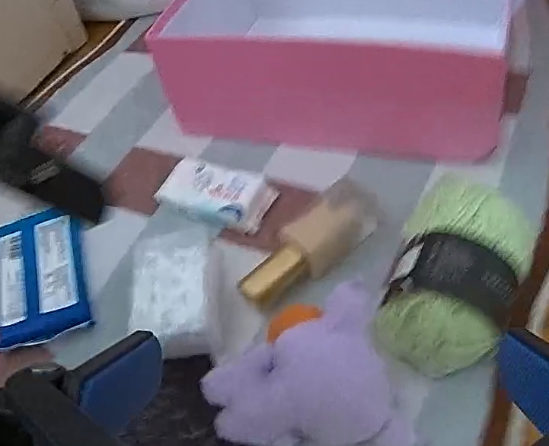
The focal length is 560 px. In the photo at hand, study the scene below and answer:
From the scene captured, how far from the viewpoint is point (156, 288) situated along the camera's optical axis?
0.379m

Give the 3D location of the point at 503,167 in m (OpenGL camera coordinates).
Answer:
(0.180, 0.043, -0.420)

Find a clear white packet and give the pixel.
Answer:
(173, 292)

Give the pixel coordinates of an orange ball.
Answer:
(292, 319)

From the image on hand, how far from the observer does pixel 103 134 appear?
20.85 inches

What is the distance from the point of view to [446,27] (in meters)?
0.535

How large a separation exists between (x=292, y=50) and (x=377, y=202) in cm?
12.8

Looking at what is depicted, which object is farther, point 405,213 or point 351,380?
point 405,213

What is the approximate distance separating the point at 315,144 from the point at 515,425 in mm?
266

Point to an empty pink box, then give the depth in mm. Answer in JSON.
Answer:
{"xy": [336, 94], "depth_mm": 409}

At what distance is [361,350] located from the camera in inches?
11.26

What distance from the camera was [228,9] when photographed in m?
0.559

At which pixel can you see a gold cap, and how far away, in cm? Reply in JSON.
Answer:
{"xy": [275, 276], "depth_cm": 36.1}

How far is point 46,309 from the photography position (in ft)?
1.225

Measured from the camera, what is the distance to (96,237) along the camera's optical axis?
17.61 inches

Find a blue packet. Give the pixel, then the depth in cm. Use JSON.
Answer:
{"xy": [41, 281], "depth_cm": 39.1}

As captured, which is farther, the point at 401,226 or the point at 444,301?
the point at 401,226

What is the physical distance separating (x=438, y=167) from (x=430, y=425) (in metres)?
0.207

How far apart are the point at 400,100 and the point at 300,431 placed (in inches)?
9.44

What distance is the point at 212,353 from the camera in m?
0.354

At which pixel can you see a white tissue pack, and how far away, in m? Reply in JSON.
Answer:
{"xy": [218, 192], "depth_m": 0.424}

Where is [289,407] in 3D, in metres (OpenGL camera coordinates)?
(0.007, -0.099, -0.293)
